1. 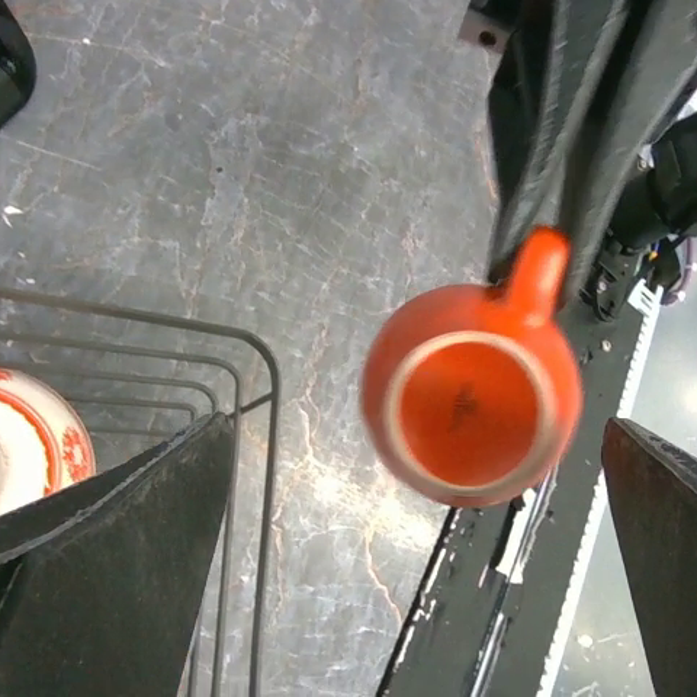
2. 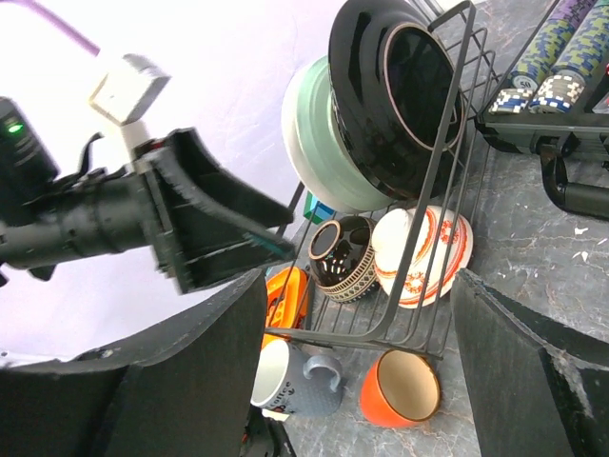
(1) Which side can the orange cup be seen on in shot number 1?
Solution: right
